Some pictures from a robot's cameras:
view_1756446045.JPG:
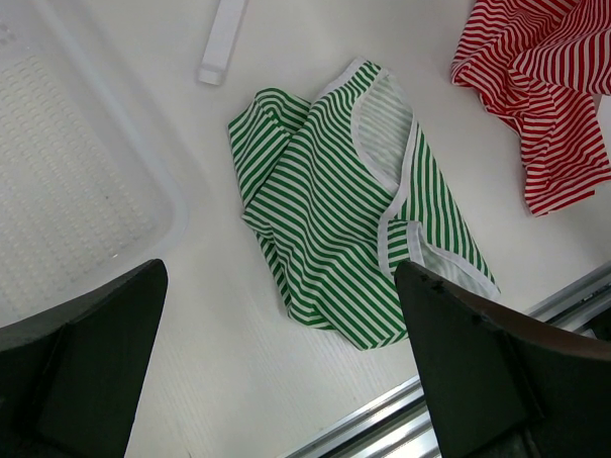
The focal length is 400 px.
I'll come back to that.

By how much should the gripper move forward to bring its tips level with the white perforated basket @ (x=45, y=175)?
0.239 m
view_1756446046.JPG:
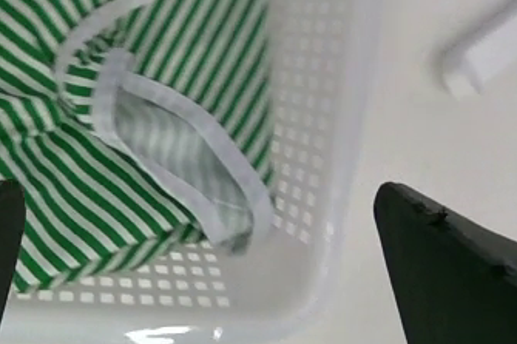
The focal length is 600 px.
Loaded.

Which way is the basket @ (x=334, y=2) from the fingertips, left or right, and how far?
Right: 0.065 m
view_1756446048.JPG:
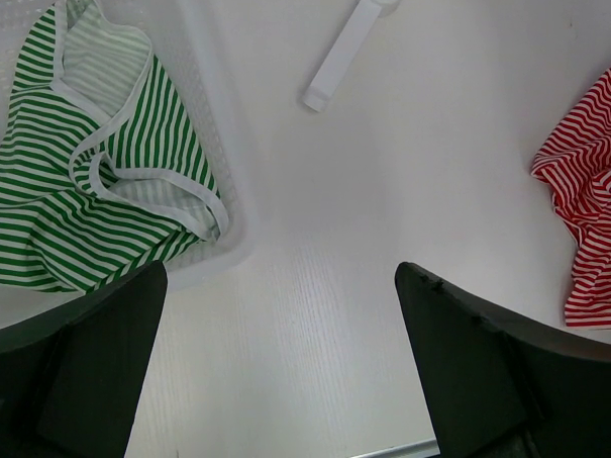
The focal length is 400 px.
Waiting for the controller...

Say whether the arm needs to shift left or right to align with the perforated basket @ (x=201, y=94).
Left
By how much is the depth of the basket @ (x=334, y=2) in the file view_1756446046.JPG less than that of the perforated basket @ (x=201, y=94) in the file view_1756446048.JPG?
0.050 m
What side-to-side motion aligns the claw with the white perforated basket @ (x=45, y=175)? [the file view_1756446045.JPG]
Left: 0.275 m
